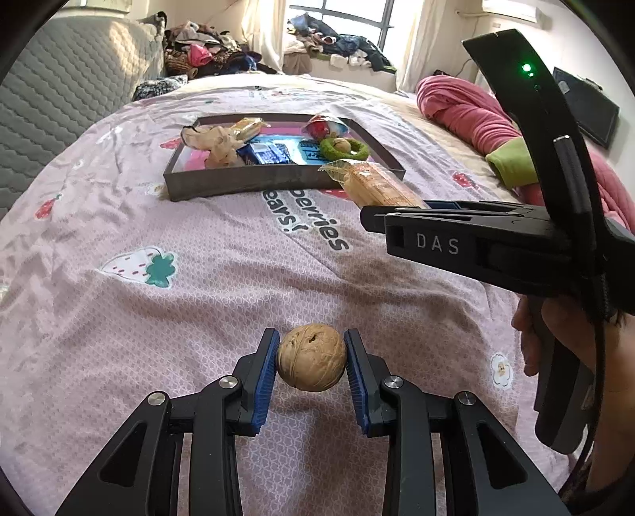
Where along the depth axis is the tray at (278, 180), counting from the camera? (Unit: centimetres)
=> 26.6 cm
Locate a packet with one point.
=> (373, 184)
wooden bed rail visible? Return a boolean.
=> False
